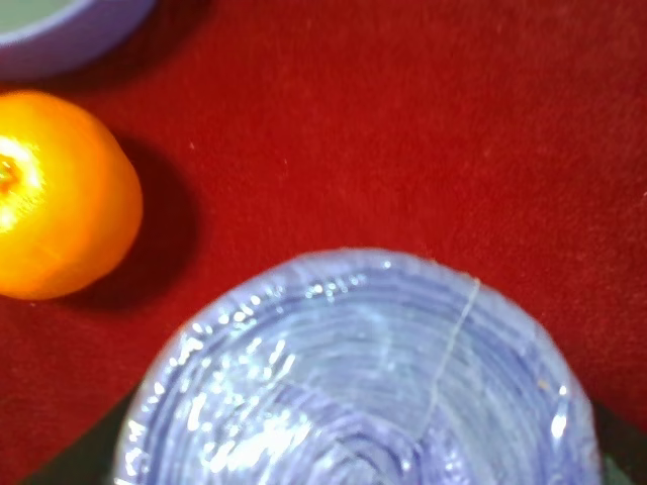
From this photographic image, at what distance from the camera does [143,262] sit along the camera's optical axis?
25.2 centimetres

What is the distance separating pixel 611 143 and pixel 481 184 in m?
0.055

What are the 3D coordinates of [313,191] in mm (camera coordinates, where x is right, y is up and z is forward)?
(-3, 23, 253)

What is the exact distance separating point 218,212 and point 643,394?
18.2cm

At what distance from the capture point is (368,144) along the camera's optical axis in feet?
0.835

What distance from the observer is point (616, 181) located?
0.248 metres

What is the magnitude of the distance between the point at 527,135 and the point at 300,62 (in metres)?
0.100

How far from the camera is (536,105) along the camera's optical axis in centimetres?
25.4

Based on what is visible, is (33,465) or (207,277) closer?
(33,465)

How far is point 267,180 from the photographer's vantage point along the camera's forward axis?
254 millimetres

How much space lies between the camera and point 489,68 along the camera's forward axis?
0.257 m

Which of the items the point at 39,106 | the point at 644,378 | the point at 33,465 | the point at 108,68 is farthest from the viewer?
the point at 108,68

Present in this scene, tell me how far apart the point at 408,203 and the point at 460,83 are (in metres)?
0.056

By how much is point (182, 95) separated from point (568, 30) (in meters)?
0.165

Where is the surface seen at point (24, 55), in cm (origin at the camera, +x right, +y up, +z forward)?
(-11.4, 7.3, 23.6)

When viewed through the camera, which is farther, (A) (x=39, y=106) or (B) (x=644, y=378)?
(B) (x=644, y=378)

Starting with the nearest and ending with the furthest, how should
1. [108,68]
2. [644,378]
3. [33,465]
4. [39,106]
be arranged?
[33,465], [39,106], [644,378], [108,68]

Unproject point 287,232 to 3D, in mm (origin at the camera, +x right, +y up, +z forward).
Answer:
(-14, 6, 251)

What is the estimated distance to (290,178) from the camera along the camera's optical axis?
0.254 meters

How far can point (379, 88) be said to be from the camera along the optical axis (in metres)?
0.258

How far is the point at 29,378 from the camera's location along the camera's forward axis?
24.7 centimetres

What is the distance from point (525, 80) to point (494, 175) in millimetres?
43

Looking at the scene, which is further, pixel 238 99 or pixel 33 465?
pixel 238 99
